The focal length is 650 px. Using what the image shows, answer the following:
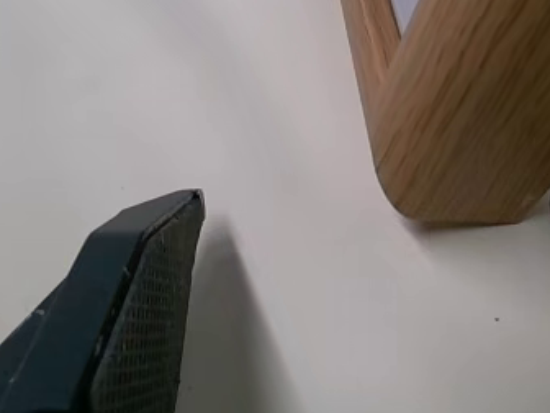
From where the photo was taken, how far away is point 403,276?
105 mm

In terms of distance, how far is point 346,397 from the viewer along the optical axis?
95 millimetres

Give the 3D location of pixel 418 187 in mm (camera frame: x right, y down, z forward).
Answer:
(21, -3, 95)

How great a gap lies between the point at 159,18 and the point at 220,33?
14mm

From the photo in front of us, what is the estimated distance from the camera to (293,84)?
0.13m

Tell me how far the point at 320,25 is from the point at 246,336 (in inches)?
2.95

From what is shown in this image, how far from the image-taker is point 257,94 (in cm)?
12.9

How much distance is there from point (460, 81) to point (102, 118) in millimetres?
73

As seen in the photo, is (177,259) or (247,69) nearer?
(177,259)

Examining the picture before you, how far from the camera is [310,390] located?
9.6 centimetres

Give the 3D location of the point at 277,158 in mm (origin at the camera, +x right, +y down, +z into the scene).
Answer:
(1, -9, 119)

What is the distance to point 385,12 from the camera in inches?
4.44

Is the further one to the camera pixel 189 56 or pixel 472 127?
pixel 189 56

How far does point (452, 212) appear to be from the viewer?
0.10m

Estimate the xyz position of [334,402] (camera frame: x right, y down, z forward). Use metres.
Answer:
(0.009, 0.028, 0.095)

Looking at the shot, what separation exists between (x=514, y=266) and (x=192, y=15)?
0.285 ft

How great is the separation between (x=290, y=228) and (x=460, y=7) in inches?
1.97

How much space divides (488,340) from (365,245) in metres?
0.02

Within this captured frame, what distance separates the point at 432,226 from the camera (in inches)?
4.33

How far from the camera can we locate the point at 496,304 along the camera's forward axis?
0.335 feet
